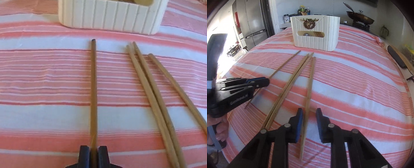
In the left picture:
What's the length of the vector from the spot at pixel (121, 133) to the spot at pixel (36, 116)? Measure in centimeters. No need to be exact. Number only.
7
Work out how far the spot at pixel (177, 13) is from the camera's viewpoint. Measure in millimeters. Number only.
374
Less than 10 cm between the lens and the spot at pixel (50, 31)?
No
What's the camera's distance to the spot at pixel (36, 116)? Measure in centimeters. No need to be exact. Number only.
14
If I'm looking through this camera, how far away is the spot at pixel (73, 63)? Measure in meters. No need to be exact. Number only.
0.19
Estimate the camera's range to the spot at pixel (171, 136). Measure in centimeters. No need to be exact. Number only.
14
